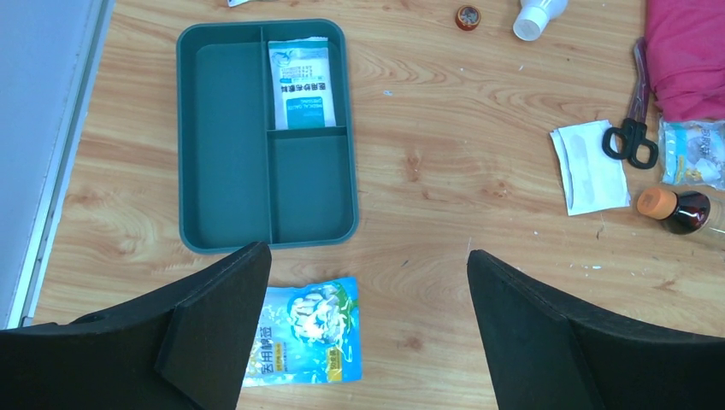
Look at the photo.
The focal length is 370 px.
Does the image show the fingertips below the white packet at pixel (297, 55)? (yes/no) yes
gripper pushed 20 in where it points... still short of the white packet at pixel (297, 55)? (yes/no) no
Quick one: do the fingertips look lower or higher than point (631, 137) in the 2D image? lower
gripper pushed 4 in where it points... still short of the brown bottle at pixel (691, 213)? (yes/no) yes
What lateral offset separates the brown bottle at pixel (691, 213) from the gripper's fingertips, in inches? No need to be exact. 12 in to the right
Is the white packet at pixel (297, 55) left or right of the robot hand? left
